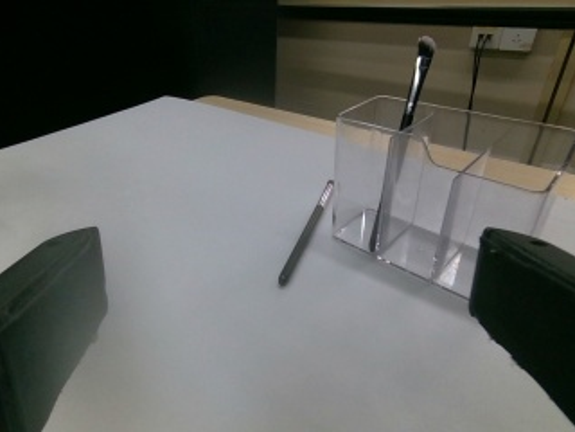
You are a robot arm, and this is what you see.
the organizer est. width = 12.4 centimetres
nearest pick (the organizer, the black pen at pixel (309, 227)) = the organizer
